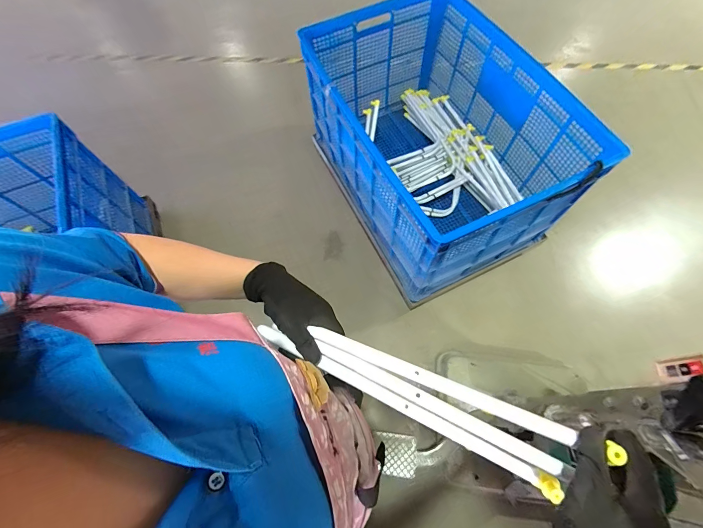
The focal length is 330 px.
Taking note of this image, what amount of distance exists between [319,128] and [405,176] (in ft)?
1.57

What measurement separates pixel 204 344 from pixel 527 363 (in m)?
1.40

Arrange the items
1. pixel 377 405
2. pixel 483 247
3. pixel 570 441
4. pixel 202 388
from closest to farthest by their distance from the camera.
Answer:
1. pixel 202 388
2. pixel 570 441
3. pixel 483 247
4. pixel 377 405

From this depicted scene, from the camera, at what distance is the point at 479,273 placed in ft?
4.97

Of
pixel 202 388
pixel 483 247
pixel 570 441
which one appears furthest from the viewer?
pixel 483 247

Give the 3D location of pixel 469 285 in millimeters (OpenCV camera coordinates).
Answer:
(544, 97, 1515)

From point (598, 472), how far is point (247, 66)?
2.69m

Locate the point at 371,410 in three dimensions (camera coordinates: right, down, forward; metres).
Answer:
(0.081, 0.603, 1.355)

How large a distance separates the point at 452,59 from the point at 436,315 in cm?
118.5

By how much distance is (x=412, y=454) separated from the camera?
111.6cm

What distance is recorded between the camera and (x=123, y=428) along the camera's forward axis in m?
0.16

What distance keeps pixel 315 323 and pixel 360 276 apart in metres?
1.28

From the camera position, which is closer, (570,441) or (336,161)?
(570,441)

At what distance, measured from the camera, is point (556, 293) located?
1534 millimetres

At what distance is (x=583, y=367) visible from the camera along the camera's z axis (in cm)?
129.9

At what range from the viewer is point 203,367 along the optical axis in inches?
8.53

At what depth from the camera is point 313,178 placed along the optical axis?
7.919 ft

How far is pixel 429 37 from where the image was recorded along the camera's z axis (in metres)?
1.53

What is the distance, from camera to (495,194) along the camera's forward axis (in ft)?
4.89

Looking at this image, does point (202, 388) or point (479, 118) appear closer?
point (202, 388)

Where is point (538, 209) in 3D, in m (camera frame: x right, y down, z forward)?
(0.602, -0.173, 1.058)

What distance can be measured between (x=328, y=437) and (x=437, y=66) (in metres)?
1.81
